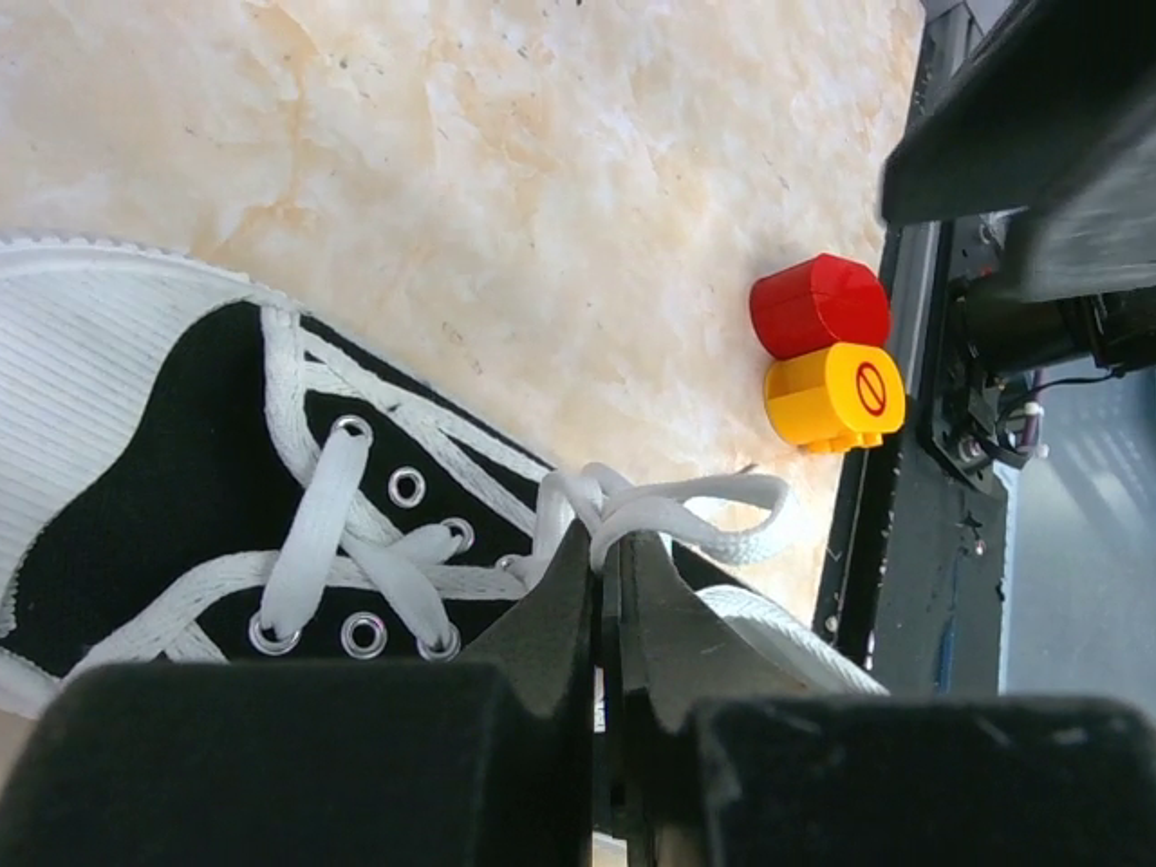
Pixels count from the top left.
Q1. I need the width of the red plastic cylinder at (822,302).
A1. 37 millimetres

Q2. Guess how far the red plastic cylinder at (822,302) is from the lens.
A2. 322 millimetres

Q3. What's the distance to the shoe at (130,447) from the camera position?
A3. 136 millimetres

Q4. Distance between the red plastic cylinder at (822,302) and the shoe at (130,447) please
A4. 259 millimetres

